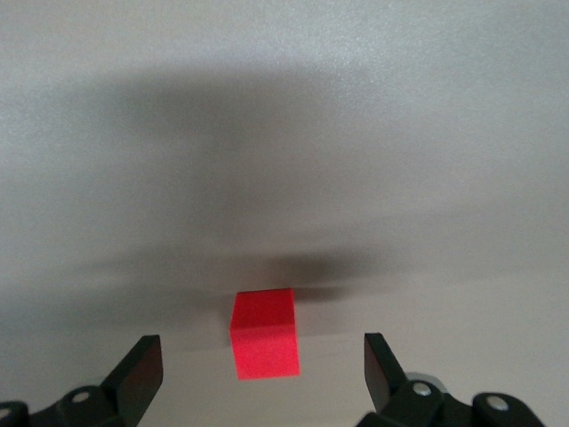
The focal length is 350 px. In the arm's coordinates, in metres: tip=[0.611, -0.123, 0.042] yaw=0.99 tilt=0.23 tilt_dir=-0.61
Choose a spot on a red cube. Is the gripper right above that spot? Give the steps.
Red cube: at (263, 325)
Where the gripper would land: (266, 304)
Gap right in the picture ≈ -0.001 m
Gap up in the picture ≈ -0.006 m
Picture right, in the arm's axes = (cos(yaw), sin(yaw)) = (cos(0.99), sin(0.99)) = (0.549, 0.836)
Picture up, in the arm's axes = (-sin(yaw), cos(yaw)) = (-0.836, 0.549)
Move = gap right × picture right + gap up × picture up = -0.001 × (0.549, 0.836) + (-0.006) × (-0.836, 0.549) = (0.004, -0.004) m
Target = tip + move = (0.611, -0.123) + (0.004, -0.004) = (0.615, -0.127) m
Length of the move = √(0.004² + (-0.004)²) = 0.006 m
Lined up (within 0.02 m)? 0.006 < 0.02, so yes
